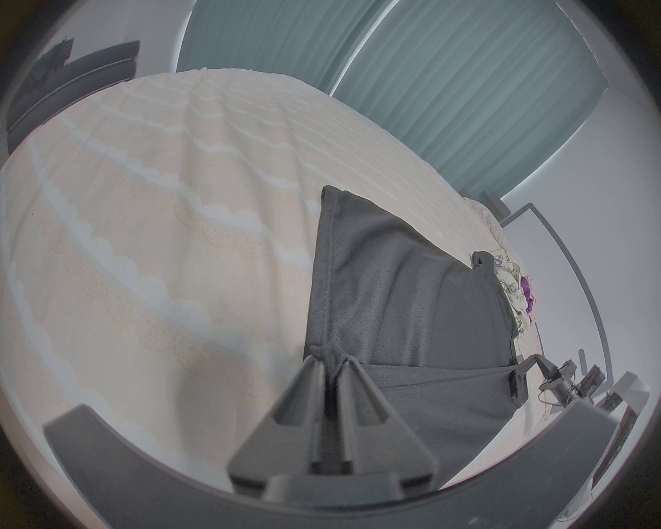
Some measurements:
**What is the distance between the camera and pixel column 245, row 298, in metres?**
roughly 0.106m

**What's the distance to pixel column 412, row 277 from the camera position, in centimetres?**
roughly 20.0cm

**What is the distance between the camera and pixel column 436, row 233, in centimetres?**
roughly 34.0cm

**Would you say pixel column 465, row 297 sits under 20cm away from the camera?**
no

